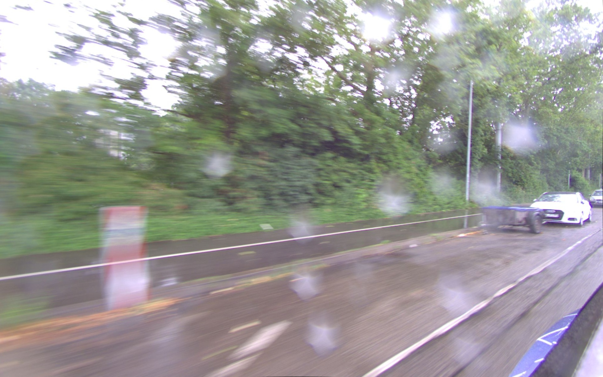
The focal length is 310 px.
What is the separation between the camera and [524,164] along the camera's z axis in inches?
1136

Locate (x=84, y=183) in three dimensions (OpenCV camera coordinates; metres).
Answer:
(-4.57, -0.03, 6.68)

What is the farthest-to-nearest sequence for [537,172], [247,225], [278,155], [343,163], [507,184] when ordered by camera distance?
[537,172]
[507,184]
[343,163]
[278,155]
[247,225]

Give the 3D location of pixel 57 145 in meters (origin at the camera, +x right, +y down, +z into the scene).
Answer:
(-4.98, -0.78, 6.47)

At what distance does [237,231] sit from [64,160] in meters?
4.10

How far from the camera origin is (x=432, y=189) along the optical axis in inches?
647

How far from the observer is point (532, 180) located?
2825 cm

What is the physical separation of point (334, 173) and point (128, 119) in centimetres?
700

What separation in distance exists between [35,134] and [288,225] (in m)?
6.37

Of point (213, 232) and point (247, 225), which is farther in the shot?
point (247, 225)

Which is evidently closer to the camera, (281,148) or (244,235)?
(244,235)

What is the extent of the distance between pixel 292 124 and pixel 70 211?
6063 mm

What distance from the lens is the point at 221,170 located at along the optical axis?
8.91m

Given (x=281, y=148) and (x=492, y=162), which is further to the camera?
(x=492, y=162)

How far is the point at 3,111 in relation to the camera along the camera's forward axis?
6.01 m

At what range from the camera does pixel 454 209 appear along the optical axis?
1711 cm

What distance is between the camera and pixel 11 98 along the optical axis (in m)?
6.26

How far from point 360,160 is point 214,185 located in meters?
7.40

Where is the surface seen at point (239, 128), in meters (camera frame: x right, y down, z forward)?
(-1.86, -1.74, 9.97)

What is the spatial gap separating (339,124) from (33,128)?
8720 mm

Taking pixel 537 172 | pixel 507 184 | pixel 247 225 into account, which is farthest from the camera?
pixel 537 172

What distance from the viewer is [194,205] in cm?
849

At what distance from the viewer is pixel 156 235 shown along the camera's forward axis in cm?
707
